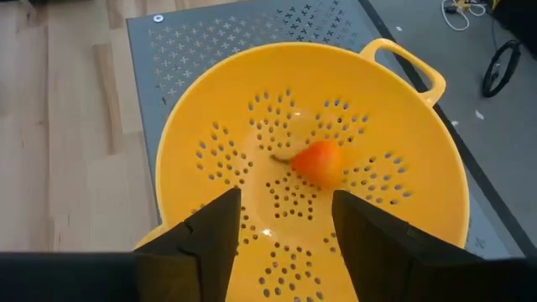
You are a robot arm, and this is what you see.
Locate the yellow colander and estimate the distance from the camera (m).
(219, 143), 0.172 m
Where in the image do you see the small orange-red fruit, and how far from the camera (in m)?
(317, 164), 0.188 m
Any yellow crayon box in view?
no
